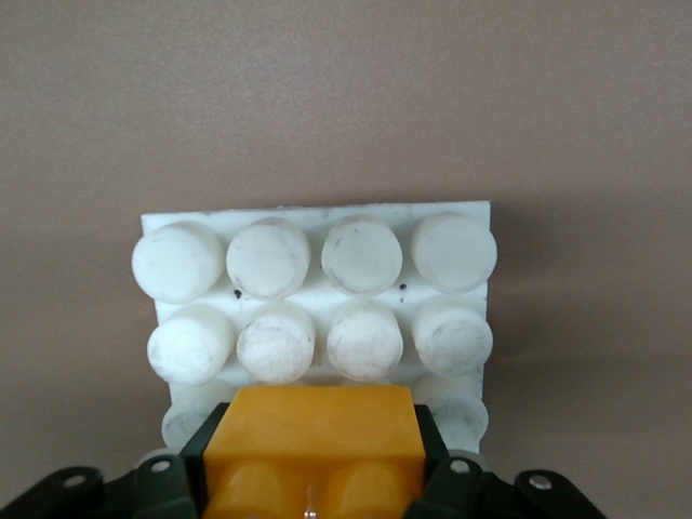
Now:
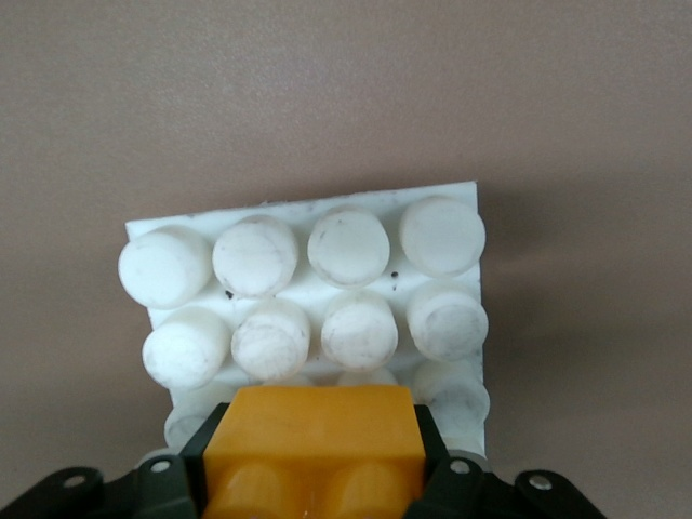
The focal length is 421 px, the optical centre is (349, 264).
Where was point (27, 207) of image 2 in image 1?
[38, 193]
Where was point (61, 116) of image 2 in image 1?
[81, 107]
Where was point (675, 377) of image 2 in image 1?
[662, 411]
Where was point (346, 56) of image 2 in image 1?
[367, 73]
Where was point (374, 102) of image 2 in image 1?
[390, 119]
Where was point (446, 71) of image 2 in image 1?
[462, 96]
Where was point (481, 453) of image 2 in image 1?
hidden
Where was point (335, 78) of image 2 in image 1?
[354, 93]
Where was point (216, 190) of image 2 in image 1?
[228, 192]
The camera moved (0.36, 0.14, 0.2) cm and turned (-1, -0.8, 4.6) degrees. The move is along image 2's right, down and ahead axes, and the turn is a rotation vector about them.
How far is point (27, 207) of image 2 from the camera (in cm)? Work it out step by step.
Same point in image 1: (38, 193)
Lens distortion: small
With the camera's turn undone = (38, 193) rotated by (1, 0.8, -4.6) degrees = (41, 211)
Shift in x = 41 - 27 = 14 px
Pixels from centre = 41 - 349 = -308 px
Depth = (focal length · move right - pixels from centre · move ahead) / shift = (421 · 0.36 - (-308) · 0.2) / 14 = (151.56 - (-61.6)) / 14 = 213.16 / 14 = 15.2 cm
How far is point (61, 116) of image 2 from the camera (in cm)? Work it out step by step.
Same point in image 1: (81, 107)
Lens distortion: small
With the camera's turn undone = (81, 107) rotated by (1, 0.8, -4.6) degrees = (76, 122)
Shift in x = 76 - 61 = 15 px
Pixels from centre = 76 - 349 = -273 px
Depth = (focal length · move right - pixels from centre · move ahead) / shift = (421 · 0.36 - (-273) · 0.2) / 15 = (151.56 - (-54.6)) / 15 = 206.16 / 15 = 13.7 cm
